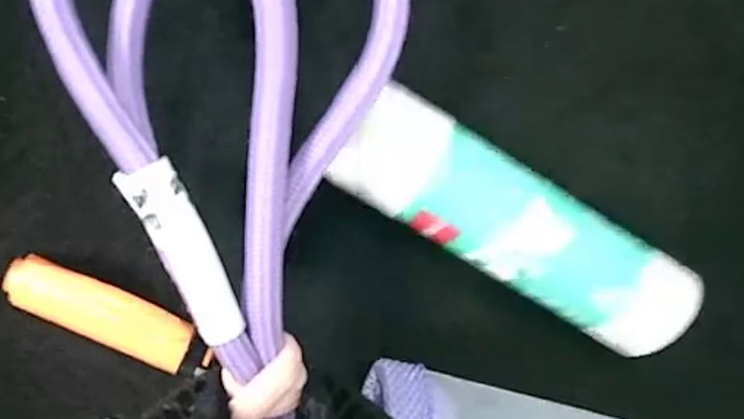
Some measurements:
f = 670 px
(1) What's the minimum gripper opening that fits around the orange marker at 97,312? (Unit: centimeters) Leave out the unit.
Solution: 1.3
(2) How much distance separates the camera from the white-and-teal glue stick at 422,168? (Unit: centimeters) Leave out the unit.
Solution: 12.7
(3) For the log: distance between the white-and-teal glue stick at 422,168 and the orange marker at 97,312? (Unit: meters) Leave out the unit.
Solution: 0.077
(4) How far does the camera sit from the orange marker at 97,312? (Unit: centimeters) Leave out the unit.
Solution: 15.0
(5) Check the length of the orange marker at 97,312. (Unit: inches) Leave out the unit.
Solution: 1.9
